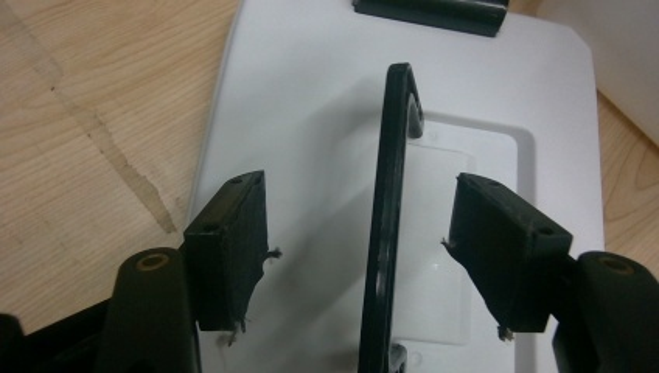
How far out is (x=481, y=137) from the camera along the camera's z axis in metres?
0.15

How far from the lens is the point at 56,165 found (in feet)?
0.52

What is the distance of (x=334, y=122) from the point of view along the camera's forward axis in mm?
149

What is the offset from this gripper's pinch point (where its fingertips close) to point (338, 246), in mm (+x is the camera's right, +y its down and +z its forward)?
(-6, 17, 24)

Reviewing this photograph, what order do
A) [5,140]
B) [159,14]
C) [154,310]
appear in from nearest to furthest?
[154,310] → [5,140] → [159,14]

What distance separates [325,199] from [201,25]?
120 mm

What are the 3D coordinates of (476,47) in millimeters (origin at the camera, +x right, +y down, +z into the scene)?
(71, -67, 162)

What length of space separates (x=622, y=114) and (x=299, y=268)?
20.3 cm

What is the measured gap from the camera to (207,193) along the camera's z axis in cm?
13.3

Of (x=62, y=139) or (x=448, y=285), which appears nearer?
(x=448, y=285)

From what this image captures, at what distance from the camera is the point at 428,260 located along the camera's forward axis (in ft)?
0.46

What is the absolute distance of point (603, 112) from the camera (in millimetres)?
191

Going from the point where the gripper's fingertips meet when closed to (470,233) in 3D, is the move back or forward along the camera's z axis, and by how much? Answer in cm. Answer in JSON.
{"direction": "back", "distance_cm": 2.3}

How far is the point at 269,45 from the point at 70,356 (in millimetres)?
135

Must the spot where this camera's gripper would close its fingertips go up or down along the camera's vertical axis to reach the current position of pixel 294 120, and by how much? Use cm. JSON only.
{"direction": "up", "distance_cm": 3.6}

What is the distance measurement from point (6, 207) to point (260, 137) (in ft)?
0.40

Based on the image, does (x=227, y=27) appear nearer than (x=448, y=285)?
No

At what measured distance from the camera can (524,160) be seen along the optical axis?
0.503 ft

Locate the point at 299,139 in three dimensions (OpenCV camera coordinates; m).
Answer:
(-0.013, -0.021, 0.146)

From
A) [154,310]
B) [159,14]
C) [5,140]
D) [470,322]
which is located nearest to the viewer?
[154,310]

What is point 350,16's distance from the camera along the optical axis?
16.2 cm

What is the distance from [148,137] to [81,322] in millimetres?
120

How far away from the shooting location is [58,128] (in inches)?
6.35

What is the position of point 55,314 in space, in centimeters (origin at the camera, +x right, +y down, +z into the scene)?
(-11.8, 5.5, 14.4)

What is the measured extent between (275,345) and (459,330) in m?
0.07

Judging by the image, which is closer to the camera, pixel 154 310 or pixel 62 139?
pixel 154 310

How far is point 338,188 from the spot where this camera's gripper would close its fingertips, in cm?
3.0
